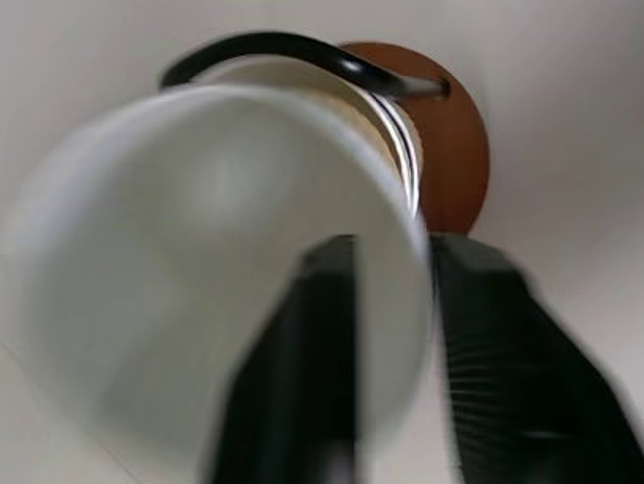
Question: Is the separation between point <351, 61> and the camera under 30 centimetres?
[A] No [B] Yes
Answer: B

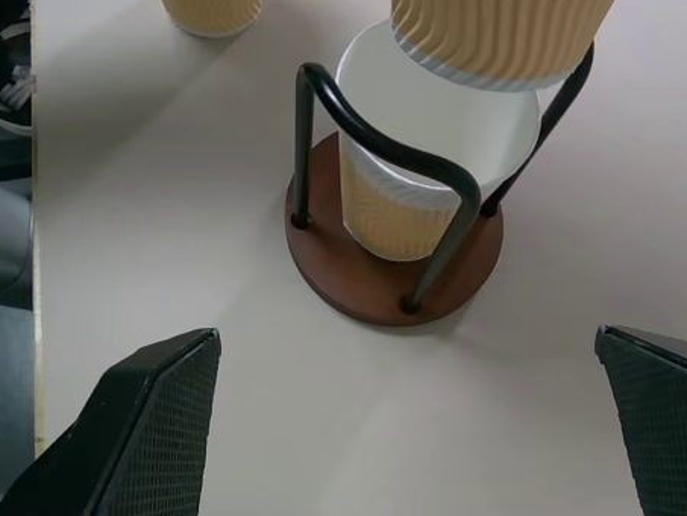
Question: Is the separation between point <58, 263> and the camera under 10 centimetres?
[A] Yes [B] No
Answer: B

